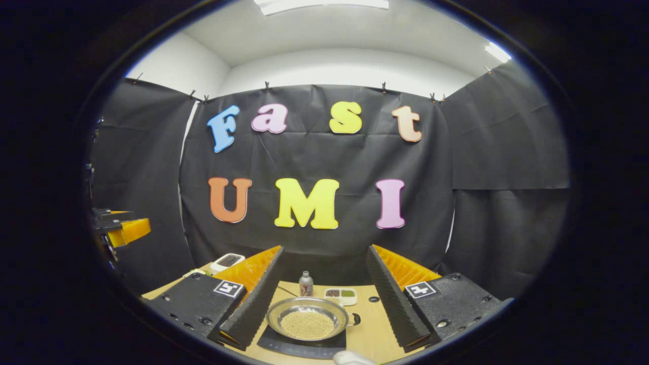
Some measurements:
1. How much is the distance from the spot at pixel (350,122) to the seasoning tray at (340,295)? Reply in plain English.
The estimated distance from the seasoning tray at (340,295) to the spot at pixel (350,122) is 116.6 centimetres.
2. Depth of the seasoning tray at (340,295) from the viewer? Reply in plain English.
Measured from the camera, the seasoning tray at (340,295) is 65.6 centimetres away.
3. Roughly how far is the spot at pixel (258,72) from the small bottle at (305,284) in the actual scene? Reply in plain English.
The segment joining the spot at pixel (258,72) and the small bottle at (305,284) has a length of 197.3 centimetres.
